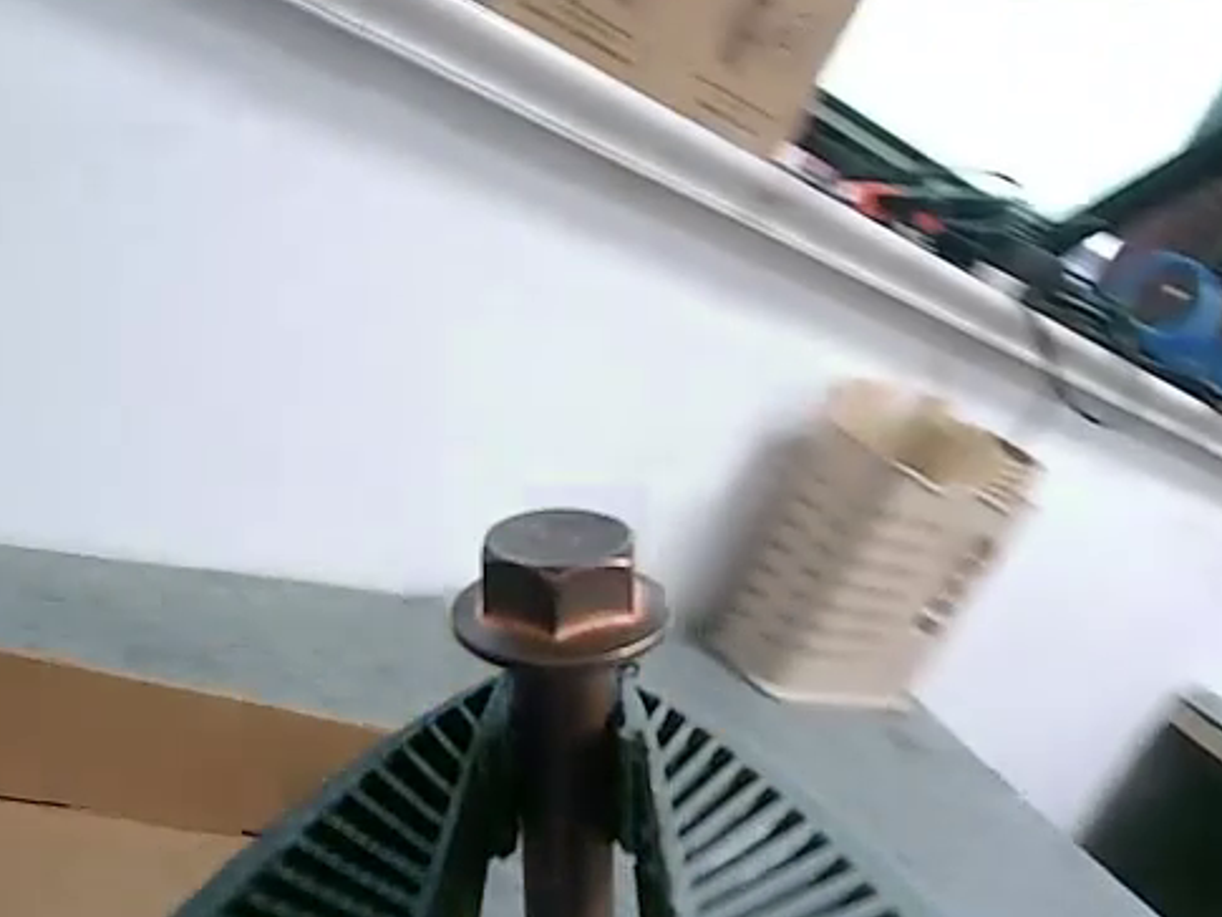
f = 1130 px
The segment joining the cardboard box at (41,804) and the perforated beige holder at (898,502) has a length of 44.9 cm.
Depth comparison of the long copper hex-head bolt at (563,608) and the cardboard box at (41,804): the farther is the cardboard box.
The physical length of the perforated beige holder at (898,502) comes to roughly 20.1 cm.
